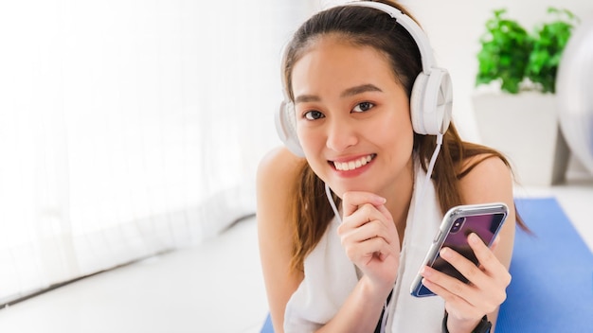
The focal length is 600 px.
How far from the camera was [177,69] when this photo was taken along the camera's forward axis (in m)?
1.97

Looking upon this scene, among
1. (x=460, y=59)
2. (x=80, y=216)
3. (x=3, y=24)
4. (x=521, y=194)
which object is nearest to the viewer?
(x=3, y=24)

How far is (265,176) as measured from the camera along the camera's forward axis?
1.17m

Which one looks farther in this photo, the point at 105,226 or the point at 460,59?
the point at 460,59

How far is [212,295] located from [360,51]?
0.95 m

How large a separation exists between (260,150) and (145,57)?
780 millimetres

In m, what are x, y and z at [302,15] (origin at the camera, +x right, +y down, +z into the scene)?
(0.03, -0.67, 2.62)

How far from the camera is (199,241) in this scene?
2.11 metres

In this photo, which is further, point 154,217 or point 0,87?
point 154,217

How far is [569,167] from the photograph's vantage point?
2.92 m

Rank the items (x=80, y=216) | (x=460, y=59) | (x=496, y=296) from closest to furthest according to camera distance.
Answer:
(x=496, y=296)
(x=80, y=216)
(x=460, y=59)

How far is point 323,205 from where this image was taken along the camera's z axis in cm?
113

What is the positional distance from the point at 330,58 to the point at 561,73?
5.93 feet

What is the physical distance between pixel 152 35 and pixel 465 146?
1.10 m

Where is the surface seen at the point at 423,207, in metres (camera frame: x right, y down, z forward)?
(0.23, 0.08, 1.08)

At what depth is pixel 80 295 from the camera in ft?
5.35

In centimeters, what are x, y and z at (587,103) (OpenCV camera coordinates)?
(107, -23, 219)

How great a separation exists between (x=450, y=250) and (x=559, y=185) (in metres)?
2.23

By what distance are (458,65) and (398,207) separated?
2318 mm

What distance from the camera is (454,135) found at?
115 cm

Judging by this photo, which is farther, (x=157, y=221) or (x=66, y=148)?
(x=157, y=221)

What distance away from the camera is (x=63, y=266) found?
5.46 ft

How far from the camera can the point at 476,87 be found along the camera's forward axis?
279 centimetres
